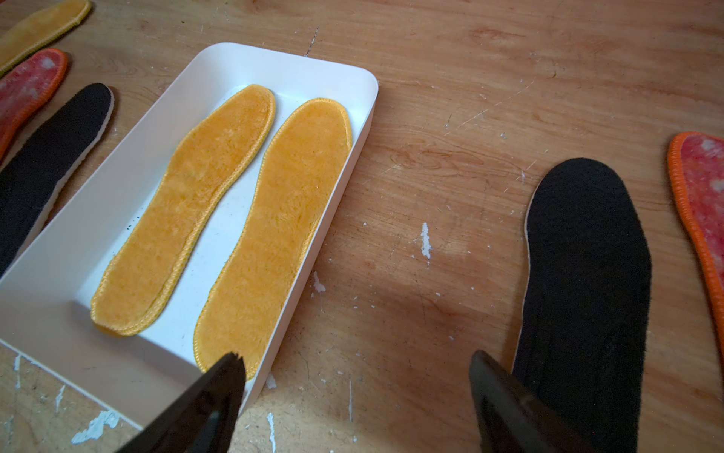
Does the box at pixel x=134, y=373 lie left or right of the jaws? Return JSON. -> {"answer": "left"}
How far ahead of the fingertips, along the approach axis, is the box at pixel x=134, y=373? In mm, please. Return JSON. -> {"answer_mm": 44}
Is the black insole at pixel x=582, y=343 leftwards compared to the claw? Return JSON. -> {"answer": false}
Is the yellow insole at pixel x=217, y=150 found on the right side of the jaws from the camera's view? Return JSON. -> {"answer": false}
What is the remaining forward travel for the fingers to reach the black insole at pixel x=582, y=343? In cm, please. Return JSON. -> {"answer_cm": 5.1}
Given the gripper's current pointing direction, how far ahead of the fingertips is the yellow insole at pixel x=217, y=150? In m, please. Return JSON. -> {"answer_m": 0.176}
